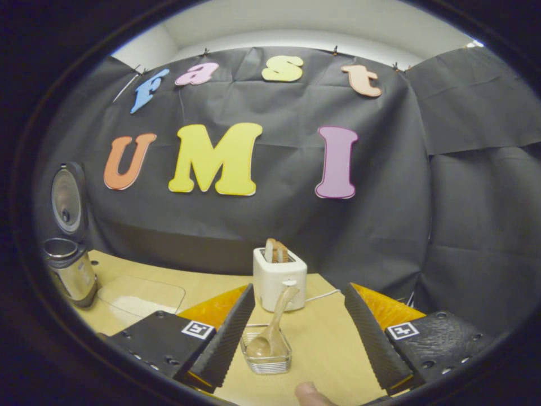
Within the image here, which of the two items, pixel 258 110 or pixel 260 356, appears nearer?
pixel 260 356

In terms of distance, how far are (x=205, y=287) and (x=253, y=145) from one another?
59.2 centimetres

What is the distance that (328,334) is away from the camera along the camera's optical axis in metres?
0.307

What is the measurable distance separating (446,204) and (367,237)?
367 mm

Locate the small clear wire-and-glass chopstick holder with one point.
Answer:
(269, 367)

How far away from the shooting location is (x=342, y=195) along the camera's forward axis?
2.049 feet

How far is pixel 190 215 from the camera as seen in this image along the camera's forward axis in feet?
2.121

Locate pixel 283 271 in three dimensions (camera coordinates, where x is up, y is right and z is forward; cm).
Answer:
(-18.2, 2.7, 41.2)

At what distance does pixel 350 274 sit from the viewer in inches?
25.07

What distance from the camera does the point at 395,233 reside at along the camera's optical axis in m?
0.602

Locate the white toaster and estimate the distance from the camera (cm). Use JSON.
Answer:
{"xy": [279, 278], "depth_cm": 40.7}

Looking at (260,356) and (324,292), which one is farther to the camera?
(324,292)

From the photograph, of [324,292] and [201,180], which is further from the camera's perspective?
[201,180]

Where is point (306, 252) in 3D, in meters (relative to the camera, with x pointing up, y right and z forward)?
(-0.212, 0.133, 0.667)

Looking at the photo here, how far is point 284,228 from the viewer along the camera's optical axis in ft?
2.117

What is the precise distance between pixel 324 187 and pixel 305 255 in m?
0.298

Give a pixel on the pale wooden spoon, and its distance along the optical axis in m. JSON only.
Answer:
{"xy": [273, 327], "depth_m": 0.261}

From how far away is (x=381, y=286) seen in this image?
0.579 metres

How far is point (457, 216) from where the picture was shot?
412 millimetres

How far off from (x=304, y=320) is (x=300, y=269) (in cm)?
16.0
